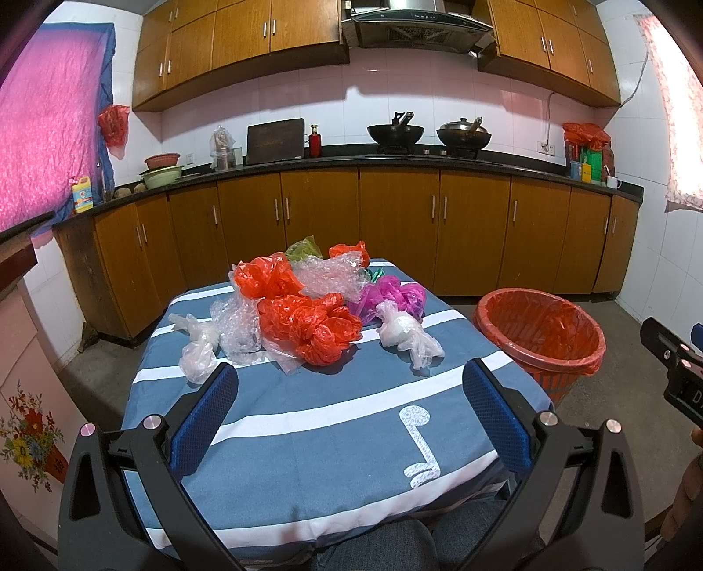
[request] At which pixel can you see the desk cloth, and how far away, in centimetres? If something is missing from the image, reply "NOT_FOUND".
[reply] column 308, row 409, 29cm
